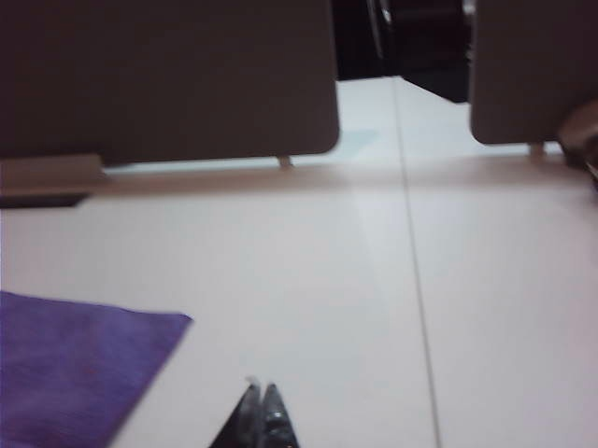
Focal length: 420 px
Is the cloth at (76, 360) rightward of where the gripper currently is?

no

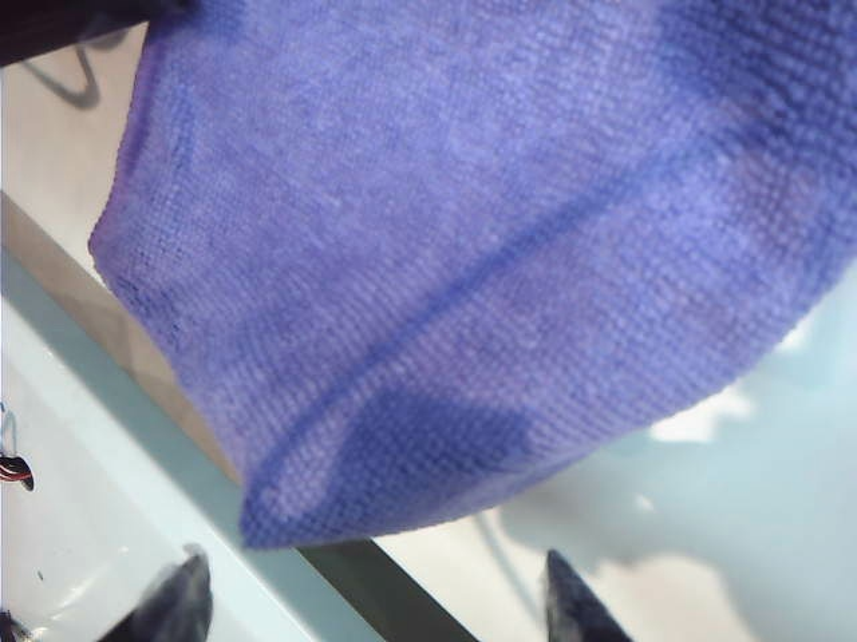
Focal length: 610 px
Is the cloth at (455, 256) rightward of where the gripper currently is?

yes

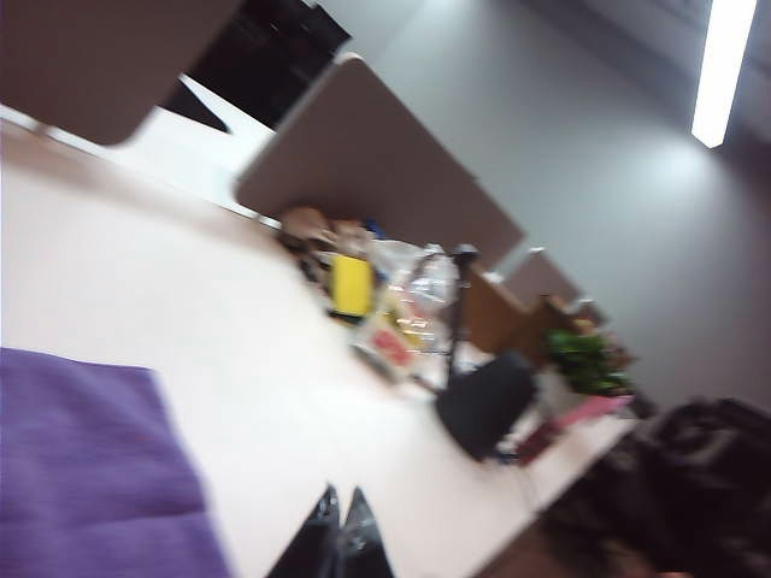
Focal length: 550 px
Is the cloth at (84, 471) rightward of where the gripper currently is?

no

